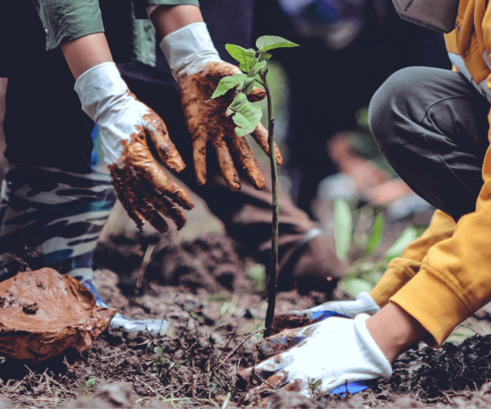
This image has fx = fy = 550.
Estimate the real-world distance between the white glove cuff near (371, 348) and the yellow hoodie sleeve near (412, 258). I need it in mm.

That's roughly 260 mm.

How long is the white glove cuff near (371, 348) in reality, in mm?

It's 83 mm long.

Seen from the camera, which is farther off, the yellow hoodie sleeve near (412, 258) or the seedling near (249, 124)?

Looks like the yellow hoodie sleeve.

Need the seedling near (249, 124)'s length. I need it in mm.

I'd put the seedling near (249, 124) at 361 mm.

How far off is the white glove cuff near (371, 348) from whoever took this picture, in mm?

Maybe 655 mm.

